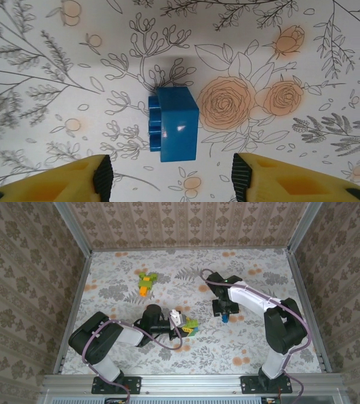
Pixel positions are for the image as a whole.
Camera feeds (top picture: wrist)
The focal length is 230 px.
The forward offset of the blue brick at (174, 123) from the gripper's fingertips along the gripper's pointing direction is 26 mm.
